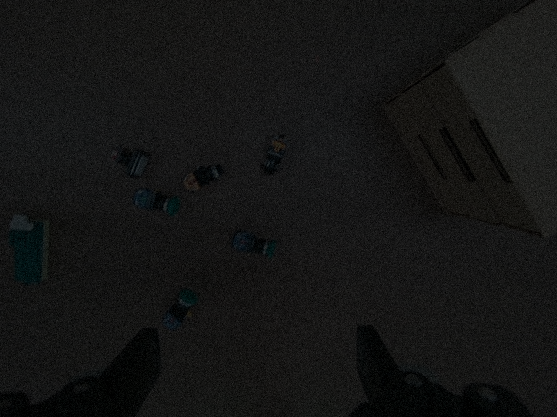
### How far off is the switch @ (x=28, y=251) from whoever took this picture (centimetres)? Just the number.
62.6

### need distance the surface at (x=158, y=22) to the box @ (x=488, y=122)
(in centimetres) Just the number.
57.2

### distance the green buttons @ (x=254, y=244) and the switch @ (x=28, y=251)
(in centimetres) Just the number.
42.3

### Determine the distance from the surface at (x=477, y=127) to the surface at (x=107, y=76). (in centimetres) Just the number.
62.1

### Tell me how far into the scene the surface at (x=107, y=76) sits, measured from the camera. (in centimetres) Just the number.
62.5

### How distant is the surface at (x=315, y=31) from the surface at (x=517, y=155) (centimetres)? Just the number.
40.6

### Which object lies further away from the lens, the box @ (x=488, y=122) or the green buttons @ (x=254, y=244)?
green buttons

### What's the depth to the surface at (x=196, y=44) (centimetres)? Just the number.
61.7

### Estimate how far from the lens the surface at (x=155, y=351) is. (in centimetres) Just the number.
14.8

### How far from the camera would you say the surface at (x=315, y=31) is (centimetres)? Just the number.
61.2

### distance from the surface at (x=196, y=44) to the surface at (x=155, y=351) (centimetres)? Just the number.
60.5

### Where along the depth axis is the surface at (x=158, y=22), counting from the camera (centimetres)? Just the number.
61.3

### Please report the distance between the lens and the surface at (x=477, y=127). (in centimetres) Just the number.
39.4

